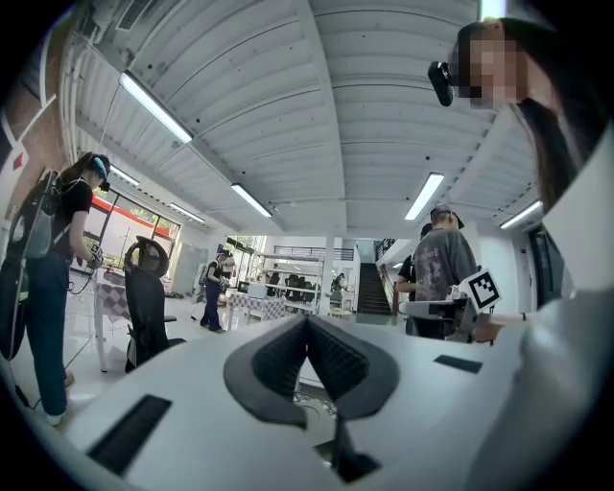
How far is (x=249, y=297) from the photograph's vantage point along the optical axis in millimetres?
2323

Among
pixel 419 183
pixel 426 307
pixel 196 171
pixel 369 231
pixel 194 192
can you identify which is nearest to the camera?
pixel 426 307

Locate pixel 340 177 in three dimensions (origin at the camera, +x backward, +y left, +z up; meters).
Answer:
(-2.046, -0.526, 1.013)

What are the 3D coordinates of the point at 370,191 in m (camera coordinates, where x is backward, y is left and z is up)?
(-2.492, -1.228, 1.003)

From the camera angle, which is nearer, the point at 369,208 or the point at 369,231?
the point at 369,208

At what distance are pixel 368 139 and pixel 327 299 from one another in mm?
3355

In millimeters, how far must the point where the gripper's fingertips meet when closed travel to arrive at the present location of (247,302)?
2552

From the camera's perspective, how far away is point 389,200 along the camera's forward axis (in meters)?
2.55

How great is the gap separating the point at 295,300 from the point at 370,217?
3007 millimetres

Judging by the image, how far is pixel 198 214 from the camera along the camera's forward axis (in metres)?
3.83

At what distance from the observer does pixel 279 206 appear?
3426 mm

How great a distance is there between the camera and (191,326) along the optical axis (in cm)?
209.6

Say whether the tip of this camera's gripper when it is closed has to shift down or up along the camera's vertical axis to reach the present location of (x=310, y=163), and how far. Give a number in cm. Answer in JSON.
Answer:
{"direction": "up", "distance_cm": 132.2}

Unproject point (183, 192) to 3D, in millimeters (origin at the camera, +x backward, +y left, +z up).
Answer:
(-2978, 3157, 1360)

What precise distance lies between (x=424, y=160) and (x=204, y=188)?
14.036 feet

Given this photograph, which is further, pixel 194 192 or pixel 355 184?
pixel 194 192

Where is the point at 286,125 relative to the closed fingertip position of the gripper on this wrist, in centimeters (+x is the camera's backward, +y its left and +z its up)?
(-138.8, 24.6, 155.1)

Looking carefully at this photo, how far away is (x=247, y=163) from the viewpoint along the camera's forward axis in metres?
2.16

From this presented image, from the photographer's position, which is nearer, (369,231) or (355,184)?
(355,184)

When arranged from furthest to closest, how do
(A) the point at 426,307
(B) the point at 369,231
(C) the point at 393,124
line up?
(B) the point at 369,231 → (C) the point at 393,124 → (A) the point at 426,307

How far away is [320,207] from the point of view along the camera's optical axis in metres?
3.26

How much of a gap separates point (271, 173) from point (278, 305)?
239.6 centimetres

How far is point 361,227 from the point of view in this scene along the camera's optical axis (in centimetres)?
396.6

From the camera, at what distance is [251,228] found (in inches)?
189.41

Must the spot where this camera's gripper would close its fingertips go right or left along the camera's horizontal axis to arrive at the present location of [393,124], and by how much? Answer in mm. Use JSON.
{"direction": "right", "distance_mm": 1026}

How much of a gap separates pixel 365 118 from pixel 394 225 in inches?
119.17

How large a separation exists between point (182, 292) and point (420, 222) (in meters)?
7.49
